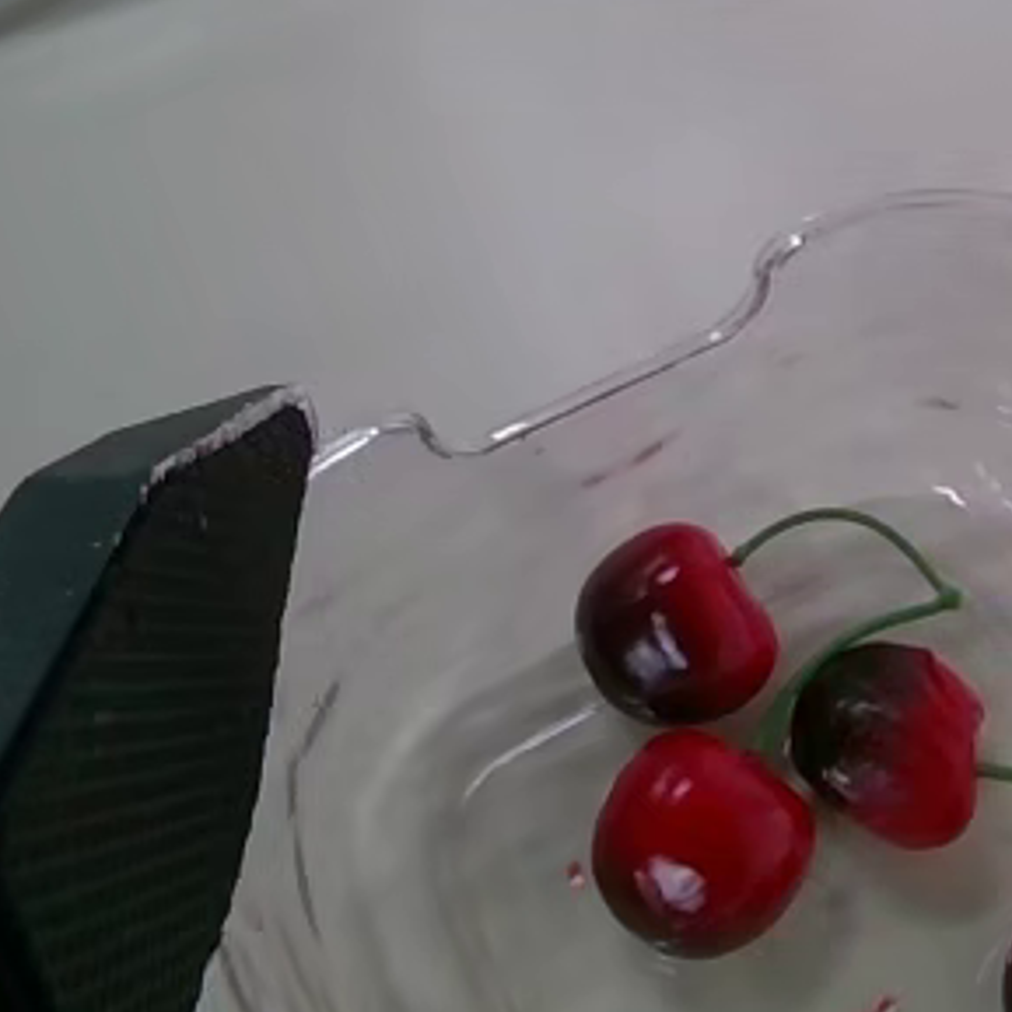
1. If this photo were placed immediately to the right of another photo, would the gripped cherry @ (674, 639) be closer to the join than to this photo's outer edge?
no
2. Which way should the gripper drift, left or right, to steer clear of the gripped cherry @ (674, 639)?
left
